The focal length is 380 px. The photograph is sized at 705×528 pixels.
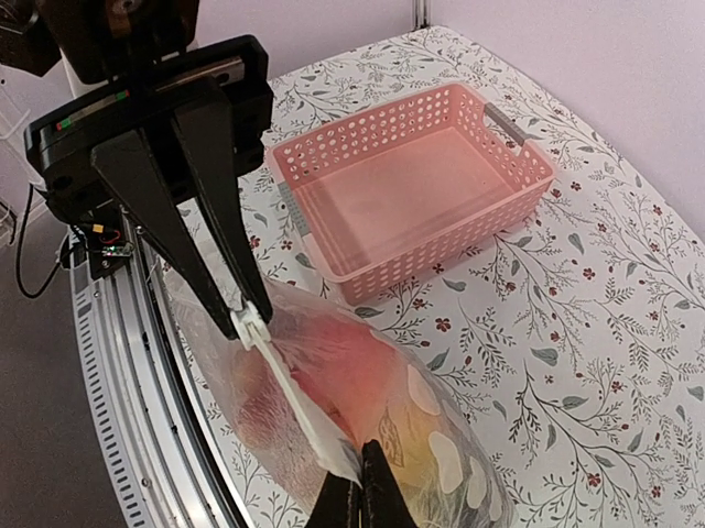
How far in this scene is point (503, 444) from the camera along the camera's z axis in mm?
322

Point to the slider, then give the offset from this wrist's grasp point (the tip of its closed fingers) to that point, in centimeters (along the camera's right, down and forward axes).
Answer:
(250, 326), offset (-3.5, -3.1, 2.4)

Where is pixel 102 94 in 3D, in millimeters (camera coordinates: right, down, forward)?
(-91, -61, 105)

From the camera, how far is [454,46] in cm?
66.7

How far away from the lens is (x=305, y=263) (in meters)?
0.448

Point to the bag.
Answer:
(375, 408)

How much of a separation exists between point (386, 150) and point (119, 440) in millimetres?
521

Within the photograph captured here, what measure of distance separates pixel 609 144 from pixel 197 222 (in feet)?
2.159

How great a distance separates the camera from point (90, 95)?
0.341ft

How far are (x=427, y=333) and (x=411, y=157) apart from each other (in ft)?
0.835

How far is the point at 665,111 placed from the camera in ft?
1.261

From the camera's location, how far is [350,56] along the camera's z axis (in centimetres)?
67.2

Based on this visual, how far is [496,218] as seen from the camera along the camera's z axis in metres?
0.393

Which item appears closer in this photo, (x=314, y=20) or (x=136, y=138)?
(x=136, y=138)

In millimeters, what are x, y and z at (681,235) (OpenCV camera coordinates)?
(484, -39, 409)

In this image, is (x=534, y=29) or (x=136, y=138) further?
(x=534, y=29)

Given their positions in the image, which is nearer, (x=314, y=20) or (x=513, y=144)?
(x=513, y=144)

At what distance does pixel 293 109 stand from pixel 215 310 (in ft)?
1.831

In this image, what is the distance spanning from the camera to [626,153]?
1.610 feet
